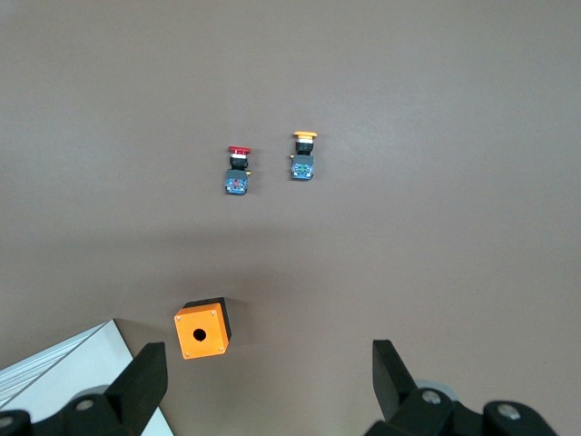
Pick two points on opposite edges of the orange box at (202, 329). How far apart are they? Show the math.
True span ~ 9.4 cm
Opposite edges: (197, 301), (208, 355)
Span in the image = sqrt((208 - 197)**2 + (355 - 301)**2) = 55 px
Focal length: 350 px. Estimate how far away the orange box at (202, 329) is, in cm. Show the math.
Distance = focal length * true span / span in the image = 350 * 9.4 / 55 = 59.8 cm
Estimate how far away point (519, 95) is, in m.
0.58
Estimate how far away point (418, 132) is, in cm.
59.2
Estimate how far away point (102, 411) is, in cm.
10.0
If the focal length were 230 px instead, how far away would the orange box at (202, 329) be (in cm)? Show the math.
Distance = focal length * true span / span in the image = 230 * 9.4 / 55 = 39.3 cm
